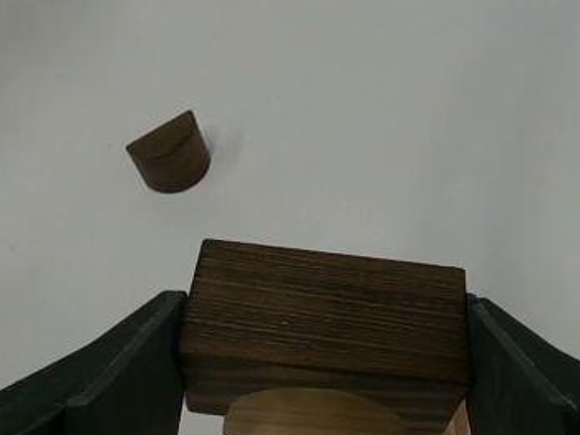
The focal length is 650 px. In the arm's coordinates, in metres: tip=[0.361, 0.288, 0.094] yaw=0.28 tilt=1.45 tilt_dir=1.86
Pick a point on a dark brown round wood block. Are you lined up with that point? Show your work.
Dark brown round wood block: pixel (171, 154)
Spot straight below the gripper: (319, 322)
Error right in the image: about -0.076 m
Error up in the image: about 0.128 m
Image right, in the arm's axes = (cos(yaw), sin(yaw)) = (cos(0.28), sin(0.28)) = (0.961, 0.276)
Image up, in the arm's axes = (-sin(yaw), cos(yaw)) = (-0.276, 0.961)
Move = error right * image right + error up * image up = -0.076 * (0.961, 0.276) + 0.128 * (-0.276, 0.961) = (-0.108, 0.102) m
New position = tip + move = (0.361, 0.288) + (-0.108, 0.102) = (0.253, 0.390) m
Distance to move = sqrt((-0.108)^2 + 0.102^2) = 0.149 m
Lined up (within 0.02 m)? 0.149 >= 0.02, so no
